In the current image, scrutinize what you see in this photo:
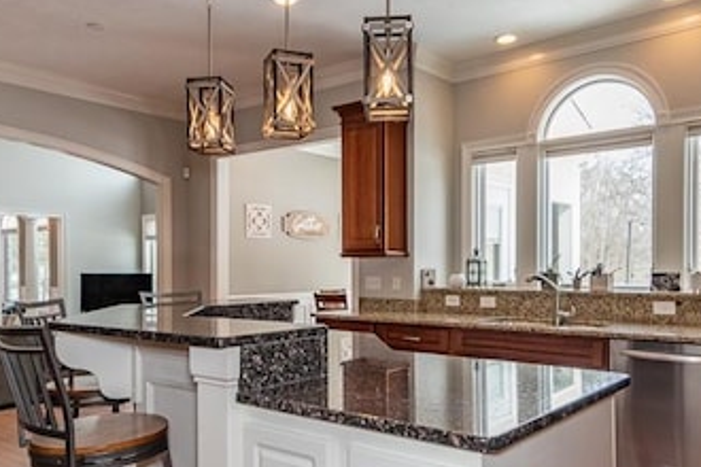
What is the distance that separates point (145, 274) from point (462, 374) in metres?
10.7

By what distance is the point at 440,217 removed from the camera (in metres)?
5.10

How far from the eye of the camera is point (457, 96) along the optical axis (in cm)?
526

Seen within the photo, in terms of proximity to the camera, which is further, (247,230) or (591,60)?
(247,230)

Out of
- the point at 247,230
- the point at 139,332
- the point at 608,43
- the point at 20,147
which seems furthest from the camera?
the point at 20,147

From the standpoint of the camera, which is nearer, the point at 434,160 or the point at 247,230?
the point at 434,160

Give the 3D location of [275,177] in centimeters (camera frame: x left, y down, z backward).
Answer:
(99, -72, -856)

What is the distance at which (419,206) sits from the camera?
4888 mm

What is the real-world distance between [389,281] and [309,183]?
4.22 m

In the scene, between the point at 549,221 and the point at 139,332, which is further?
the point at 549,221

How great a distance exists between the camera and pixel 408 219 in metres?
4.87

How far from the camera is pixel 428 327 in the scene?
4351mm

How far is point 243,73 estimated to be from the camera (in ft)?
18.2

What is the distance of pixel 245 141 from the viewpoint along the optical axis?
6.13 meters

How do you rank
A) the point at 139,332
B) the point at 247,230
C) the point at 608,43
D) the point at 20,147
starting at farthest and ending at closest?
the point at 20,147 > the point at 247,230 > the point at 608,43 > the point at 139,332

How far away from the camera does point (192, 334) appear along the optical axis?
1780 millimetres

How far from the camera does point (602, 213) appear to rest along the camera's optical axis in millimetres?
4566

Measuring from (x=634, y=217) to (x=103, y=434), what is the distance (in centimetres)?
370

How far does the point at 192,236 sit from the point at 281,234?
2.16 metres

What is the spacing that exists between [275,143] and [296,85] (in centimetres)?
321

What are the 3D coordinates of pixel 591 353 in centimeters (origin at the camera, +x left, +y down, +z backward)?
(-135, 68, -357)

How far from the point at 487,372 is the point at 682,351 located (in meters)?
1.81

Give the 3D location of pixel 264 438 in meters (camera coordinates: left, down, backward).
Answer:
(0.23, 0.55, -1.70)
